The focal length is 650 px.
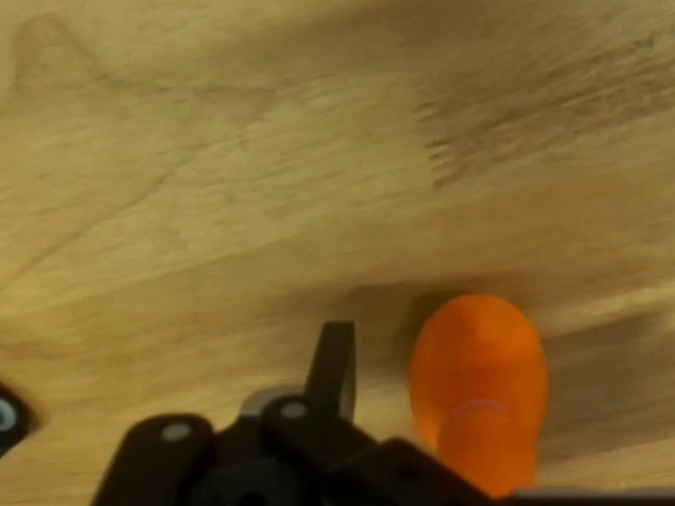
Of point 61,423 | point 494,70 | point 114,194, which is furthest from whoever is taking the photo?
point 61,423

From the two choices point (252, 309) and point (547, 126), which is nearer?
point (547, 126)

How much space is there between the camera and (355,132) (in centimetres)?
17.2

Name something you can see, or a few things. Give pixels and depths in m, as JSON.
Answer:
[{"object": "orange duck", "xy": [479, 352], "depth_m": 0.159}]

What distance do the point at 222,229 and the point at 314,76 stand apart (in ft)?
0.159

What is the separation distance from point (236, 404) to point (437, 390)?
0.067 metres

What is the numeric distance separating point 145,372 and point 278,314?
44 mm

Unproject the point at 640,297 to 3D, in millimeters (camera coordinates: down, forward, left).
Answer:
(12, 174, -84)

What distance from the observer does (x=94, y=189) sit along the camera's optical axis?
18.5cm

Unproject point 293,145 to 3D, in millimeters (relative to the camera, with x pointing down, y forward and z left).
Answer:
(-28, 175, 11)

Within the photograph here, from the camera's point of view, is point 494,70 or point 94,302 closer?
point 494,70

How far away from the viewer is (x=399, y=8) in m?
0.162

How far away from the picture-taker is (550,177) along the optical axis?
0.553 feet

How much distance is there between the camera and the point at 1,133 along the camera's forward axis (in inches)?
7.25

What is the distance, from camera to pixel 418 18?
16.2 centimetres

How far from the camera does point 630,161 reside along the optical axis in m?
0.165

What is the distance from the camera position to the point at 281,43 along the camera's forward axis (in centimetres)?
16.8

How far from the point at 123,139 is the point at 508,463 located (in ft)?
0.416
